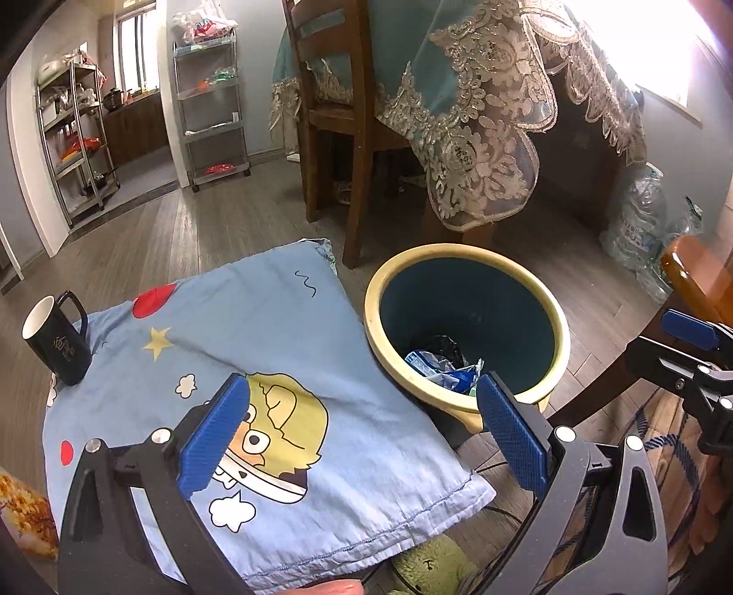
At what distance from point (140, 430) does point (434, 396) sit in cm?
31.8

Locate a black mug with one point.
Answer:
[56,339]

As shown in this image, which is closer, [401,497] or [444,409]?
[401,497]

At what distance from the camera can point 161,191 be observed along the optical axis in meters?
1.34

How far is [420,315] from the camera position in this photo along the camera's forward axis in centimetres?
45.3

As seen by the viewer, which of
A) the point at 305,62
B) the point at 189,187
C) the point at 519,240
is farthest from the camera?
the point at 189,187

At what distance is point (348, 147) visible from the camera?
0.95 metres

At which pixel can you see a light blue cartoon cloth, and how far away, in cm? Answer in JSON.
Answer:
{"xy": [257, 365], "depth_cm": 28.4}

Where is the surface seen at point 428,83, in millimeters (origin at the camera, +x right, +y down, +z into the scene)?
(97, -322, 321)

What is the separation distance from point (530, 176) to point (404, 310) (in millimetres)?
268

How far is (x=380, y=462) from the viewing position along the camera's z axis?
0.22 metres

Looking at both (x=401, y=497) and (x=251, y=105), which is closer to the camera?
(x=401, y=497)

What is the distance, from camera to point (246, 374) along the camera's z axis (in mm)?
281

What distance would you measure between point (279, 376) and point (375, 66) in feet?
1.82

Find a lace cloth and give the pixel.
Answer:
(480, 114)

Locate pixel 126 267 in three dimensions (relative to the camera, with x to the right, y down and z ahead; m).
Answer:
(-0.918, -0.124, 0.803)

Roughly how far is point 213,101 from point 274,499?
1678mm

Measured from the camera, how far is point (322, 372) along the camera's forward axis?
27.7cm

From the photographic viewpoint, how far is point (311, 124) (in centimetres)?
72.6

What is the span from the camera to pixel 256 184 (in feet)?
4.06
